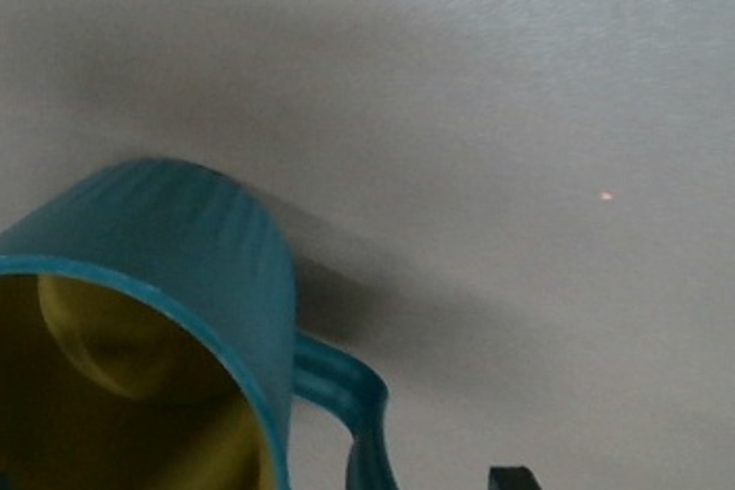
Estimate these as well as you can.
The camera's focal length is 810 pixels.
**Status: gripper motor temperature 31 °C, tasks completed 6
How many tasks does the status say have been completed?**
6 tasks

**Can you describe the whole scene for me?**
A teal mug with a yellowish inside is at the lower left, partly cut off by the edge of the picture, with its handle on the right. It is on a plain grey surface with a soft shadow beside it. A small dark object pokes in at the bottom edge, and there is a tiny pinkish speck over on the right.

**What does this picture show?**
It shows a close view of a teal mug with a yellowish interior against a plain grey surface.

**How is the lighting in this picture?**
Fairly dim, with soft shadows

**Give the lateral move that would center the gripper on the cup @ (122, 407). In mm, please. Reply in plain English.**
Seen from the wrist camera, the cup @ (122, 407) is offset from the fingertips by 40 mm left.

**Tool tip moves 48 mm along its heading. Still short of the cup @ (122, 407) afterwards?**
yep

